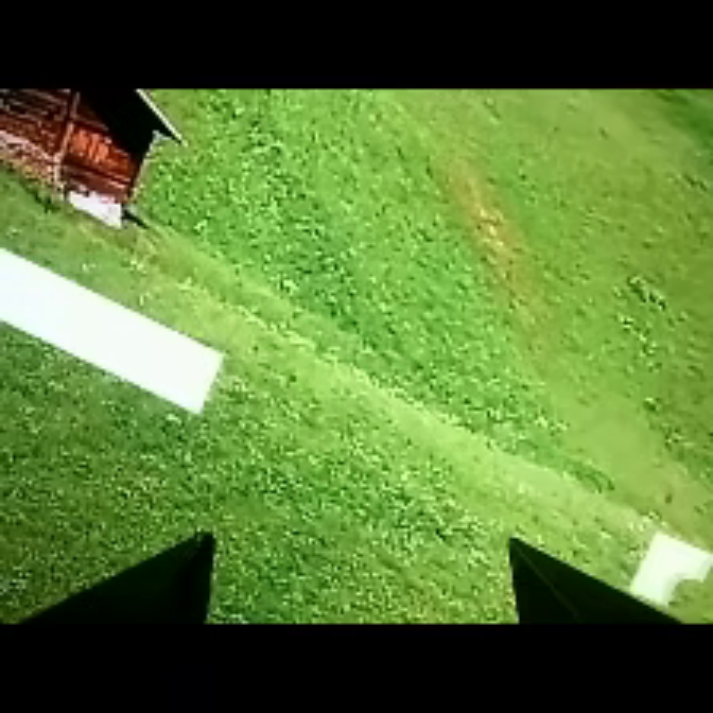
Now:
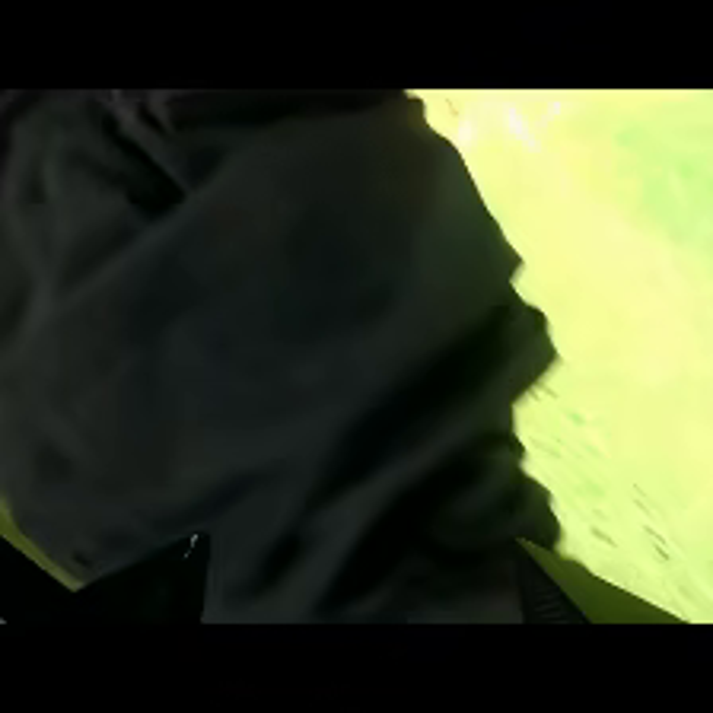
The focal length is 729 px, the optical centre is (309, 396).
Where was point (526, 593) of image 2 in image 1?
on the gripper
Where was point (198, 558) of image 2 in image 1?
on the gripper
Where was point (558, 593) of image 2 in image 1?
on the gripper
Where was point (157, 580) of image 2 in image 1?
on the gripper
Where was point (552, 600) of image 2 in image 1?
on the gripper
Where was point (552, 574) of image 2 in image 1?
on the gripper
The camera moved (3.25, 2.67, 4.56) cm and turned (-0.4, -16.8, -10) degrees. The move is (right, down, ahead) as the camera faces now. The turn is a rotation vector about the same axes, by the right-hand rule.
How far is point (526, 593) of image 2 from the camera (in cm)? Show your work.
Match in image 1: it moves with the camera, so can't triangulate
Depth ≈ 17.9 cm
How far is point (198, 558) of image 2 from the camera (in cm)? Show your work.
Match in image 1: it moves with the camera, so can't triangulate
Depth ≈ 18.8 cm
